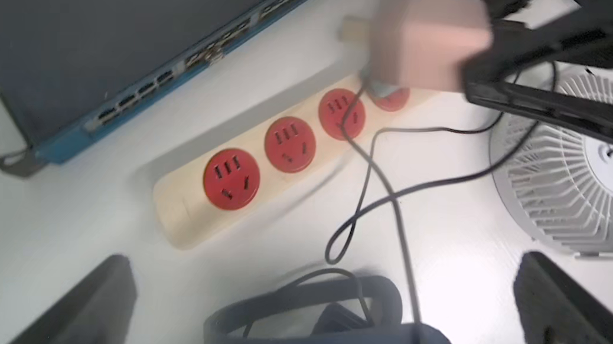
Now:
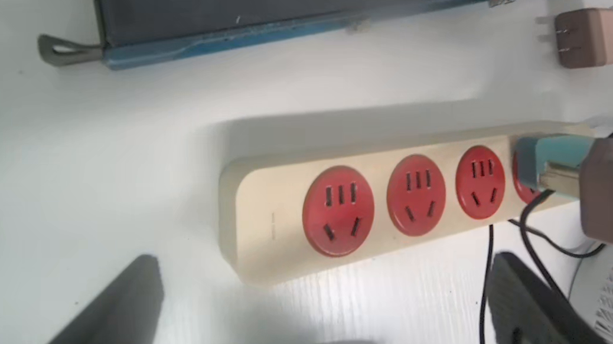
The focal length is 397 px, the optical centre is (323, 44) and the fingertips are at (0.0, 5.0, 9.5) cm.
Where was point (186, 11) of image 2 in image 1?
[73, 105]
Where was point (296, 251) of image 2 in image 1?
[209, 216]
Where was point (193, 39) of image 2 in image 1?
[85, 119]
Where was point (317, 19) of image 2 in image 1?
[168, 66]
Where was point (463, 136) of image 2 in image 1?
[317, 90]
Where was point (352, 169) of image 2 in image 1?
[231, 148]
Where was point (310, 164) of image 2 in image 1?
[199, 159]
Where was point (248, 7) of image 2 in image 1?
[111, 82]
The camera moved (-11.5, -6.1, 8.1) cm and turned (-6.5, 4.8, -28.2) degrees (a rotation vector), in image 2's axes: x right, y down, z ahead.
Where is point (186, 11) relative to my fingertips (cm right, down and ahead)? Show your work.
Same point in image 1: (73, 105)
Lens distortion: small
Corrected for the turn = (73, 105) rotated by (6.5, -4.8, 28.2) degrees = (35, -78)
Shift in x = 35 - 186 = -151 px
Pixels from centre = 35 - 323 = -288 px
Depth = (focal length · move right - pixels from centre · move ahead) / shift = (397 · (-11.5) - (-288) · 8.1) / (-151) = (-4565.5 - (-2332.8)) / (-151) = -2232.7 / (-151) = 14.8 cm
Right of the camera = (x - centre x) · depth / focal length = (186 - 323) · 14.8 / 397 = -5.1 cm
Down from the camera = (y - centre y) · depth / focal length = (11 - 44) · 14.8 / 397 = -1.2 cm
Offset = (right, down, depth) - fingertips = (-5.1, -1.2, 14.8) - (0.0, 5.0, 9.5) = (-5.1, -6.2, 5.3) cm
Between the fingers? no
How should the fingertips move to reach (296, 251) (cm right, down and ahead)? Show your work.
Same point in image 1: (209, 216)
Lens distortion: small
Corrected for the turn = (209, 216) rotated by (6.5, -4.8, 28.2) degrees = (120, 90)
Shift in x = 120 - 296 = -176 px
Pixels from centre = 120 - 323 = -203 px
Depth = (focal length · move right - pixels from centre · move ahead) / shift = (397 · (-11.5) - (-203) · 8.1) / (-176) = (-4565.5 - (-1644.3)) / (-176) = -2921.2 / (-176) = 16.6 cm
Right of the camera ≈ -1.1 cm
Down from the camera ≈ 8.1 cm
Offset = (right, down, depth) - fingertips = (-1.1, 8.1, 16.6) - (0.0, 5.0, 9.5) = (-1.1, 3.1, 7.1) cm
Between the fingers? no
